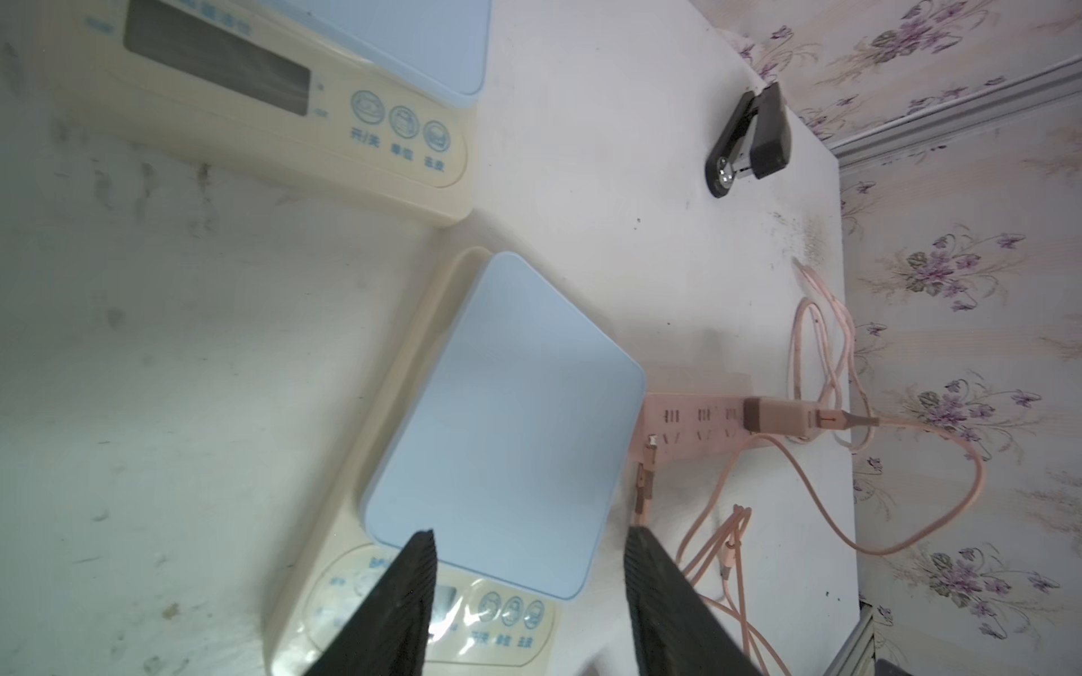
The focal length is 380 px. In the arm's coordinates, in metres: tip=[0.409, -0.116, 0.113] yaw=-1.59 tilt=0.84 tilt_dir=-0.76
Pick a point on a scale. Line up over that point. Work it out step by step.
Scale: pixel (486, 458)
Spot straight below the gripper: (431, 487)
Gap right in the picture ≈ 0.024 m
Gap up in the picture ≈ 0.007 m
Picture right, in the arm's axes = (cos(yaw), sin(yaw)) = (cos(-1.59), sin(-1.59)) = (-0.019, -1.000)
Picture up, in the arm's axes = (-sin(yaw), cos(yaw)) = (1.000, -0.019)
Move = gap right × picture right + gap up × picture up = 0.024 × (-0.019, -1.000) + 0.007 × (1.000, -0.019) = (0.007, -0.024) m
Goal = tip + move = (0.409, -0.116) + (0.007, -0.024) = (0.416, -0.140) m
Distance to move = √(0.007² + (-0.024)²) = 0.025 m
Already lined up (within 0.02 m)? 0.025 ≥ 0.02, so no
